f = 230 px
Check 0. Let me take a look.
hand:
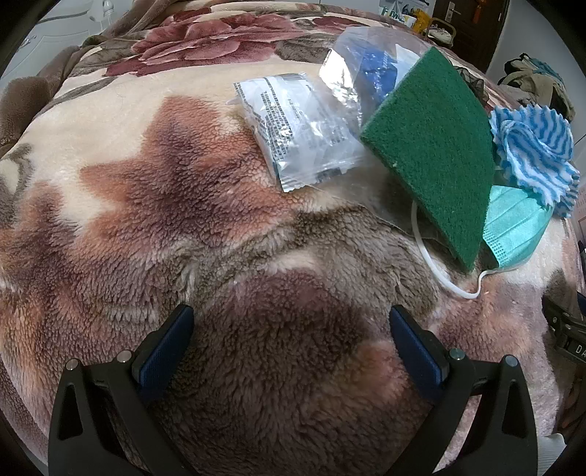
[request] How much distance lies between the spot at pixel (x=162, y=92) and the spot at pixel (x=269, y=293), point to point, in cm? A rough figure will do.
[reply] 20 cm
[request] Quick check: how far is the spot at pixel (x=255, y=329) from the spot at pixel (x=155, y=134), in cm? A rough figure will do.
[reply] 14 cm
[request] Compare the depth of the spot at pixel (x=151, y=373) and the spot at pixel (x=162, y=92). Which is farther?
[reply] The spot at pixel (x=162, y=92)
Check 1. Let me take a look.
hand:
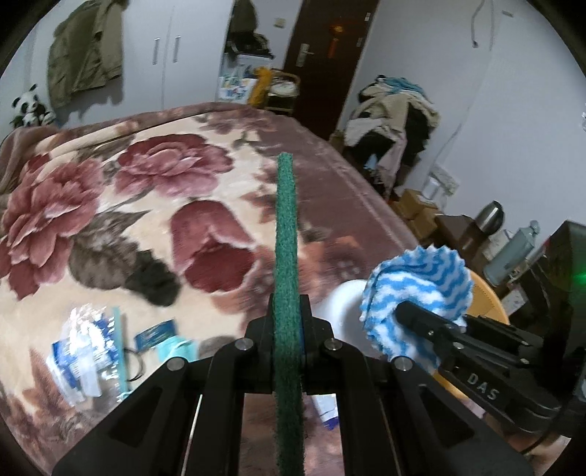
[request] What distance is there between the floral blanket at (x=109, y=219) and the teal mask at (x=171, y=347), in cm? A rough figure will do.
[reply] 36 cm
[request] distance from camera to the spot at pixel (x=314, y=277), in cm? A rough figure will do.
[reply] 42 cm
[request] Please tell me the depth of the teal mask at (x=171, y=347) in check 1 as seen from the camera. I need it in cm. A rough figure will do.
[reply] 25 cm
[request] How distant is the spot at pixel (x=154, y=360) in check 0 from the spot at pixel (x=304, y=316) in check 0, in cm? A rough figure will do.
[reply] 7 cm
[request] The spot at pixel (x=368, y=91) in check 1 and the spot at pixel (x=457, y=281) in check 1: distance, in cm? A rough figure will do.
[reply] 182 cm
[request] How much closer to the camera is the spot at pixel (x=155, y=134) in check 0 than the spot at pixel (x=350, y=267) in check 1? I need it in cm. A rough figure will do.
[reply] 33 cm
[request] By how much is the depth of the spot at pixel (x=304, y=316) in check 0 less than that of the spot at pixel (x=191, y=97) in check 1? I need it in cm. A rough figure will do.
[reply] 111 cm
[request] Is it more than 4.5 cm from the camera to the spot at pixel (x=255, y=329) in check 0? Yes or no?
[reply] Yes
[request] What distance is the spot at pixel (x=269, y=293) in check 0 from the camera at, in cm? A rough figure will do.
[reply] 11 cm
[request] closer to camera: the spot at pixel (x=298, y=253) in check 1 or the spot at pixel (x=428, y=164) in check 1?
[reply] The spot at pixel (x=298, y=253) in check 1
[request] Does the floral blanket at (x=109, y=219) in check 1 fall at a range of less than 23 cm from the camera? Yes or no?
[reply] No
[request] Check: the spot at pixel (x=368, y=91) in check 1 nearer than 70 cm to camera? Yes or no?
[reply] No
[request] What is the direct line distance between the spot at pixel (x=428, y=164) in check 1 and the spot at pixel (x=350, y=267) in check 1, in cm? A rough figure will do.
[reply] 152 cm
